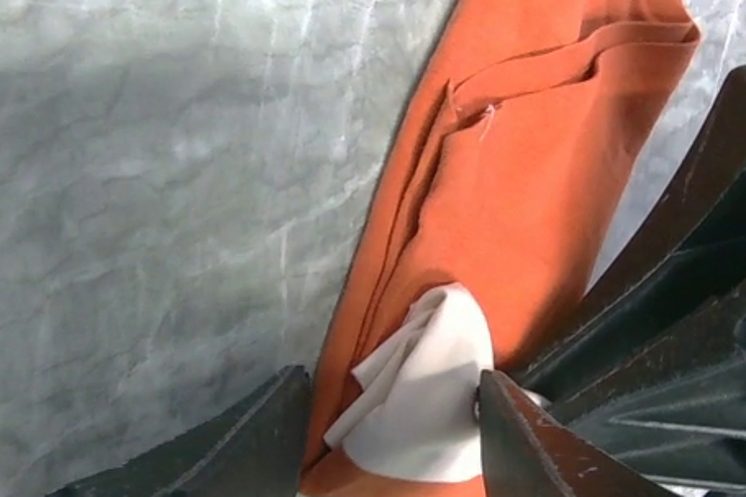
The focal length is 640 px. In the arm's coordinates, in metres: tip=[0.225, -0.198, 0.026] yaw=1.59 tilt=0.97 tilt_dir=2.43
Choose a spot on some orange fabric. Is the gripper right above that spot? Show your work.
Orange fabric: at (566, 48)
Spot straight below the gripper: (379, 378)
Gap right in the image ≈ 0.070 m
Gap up in the image ≈ 0.082 m
Image right, in the arm's axes = (cos(yaw), sin(yaw)) = (cos(1.59), sin(1.59)) = (-0.019, 1.000)
Image up, in the arm's axes = (-sin(yaw), cos(yaw)) = (-1.000, -0.019)
Move = gap right × image right + gap up × image up = 0.070 × (-0.019, 1.000) + 0.082 × (-1.000, -0.019) = (-0.083, 0.068) m
Goal = tip + move = (0.225, -0.198) + (-0.083, 0.068) = (0.142, -0.130) m
Distance to move = √((-0.083)² + 0.068²) = 0.107 m
Lined up (within 0.02 m)? 0.107 ≥ 0.02, so no
